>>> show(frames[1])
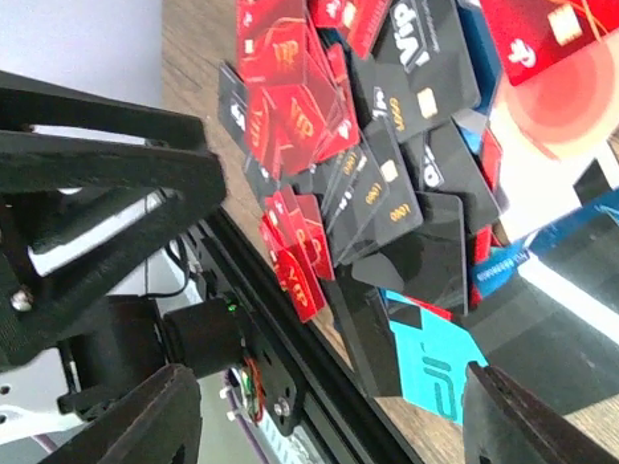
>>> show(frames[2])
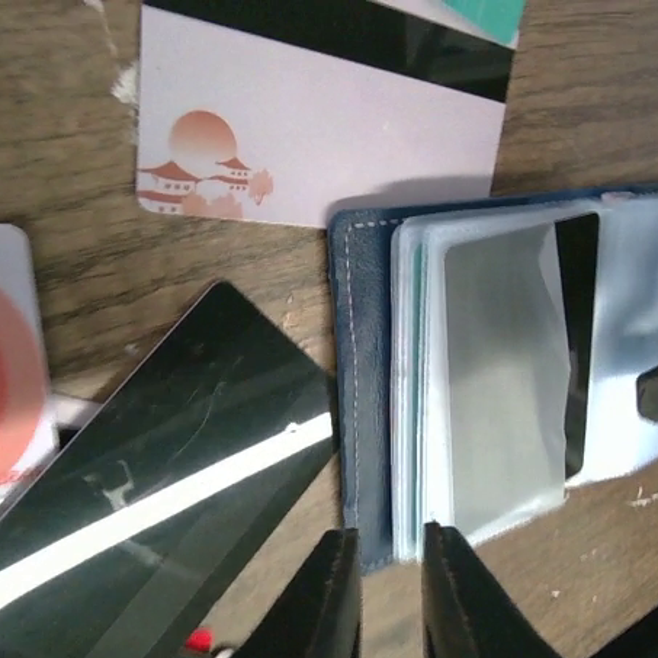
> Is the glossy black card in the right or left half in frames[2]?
left
